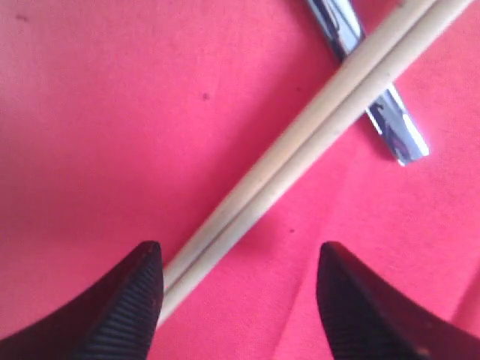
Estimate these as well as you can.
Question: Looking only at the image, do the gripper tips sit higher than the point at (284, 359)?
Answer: yes

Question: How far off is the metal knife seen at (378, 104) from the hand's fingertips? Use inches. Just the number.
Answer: 2.6

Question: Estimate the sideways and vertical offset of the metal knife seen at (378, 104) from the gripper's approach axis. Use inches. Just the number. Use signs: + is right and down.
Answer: (1.6, -2.0)

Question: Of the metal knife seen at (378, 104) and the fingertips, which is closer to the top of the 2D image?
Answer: the metal knife seen at (378, 104)

